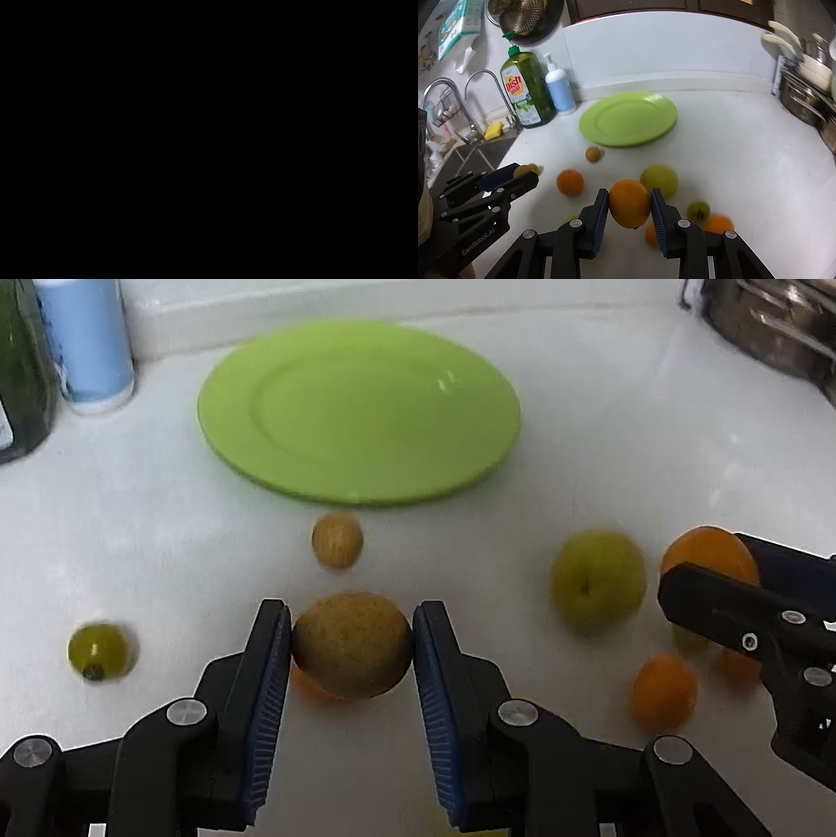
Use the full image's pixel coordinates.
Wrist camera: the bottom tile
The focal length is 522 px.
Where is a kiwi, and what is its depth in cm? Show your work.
Position in the image: (352, 644)
Edge pixels: (349, 591), (355, 700)
Size in pixels = √((355 - 349)² + (700 - 591)²) = 109 px
Physical size ≈ 2.5 cm
Distance = focal length × physical size / size in pixels = 522 × 2.5 / 109 = 12.0 cm
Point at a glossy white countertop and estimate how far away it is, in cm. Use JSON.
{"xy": [652, 434], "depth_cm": 37.0}
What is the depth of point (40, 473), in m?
0.311
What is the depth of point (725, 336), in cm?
55.1
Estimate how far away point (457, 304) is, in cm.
50.7
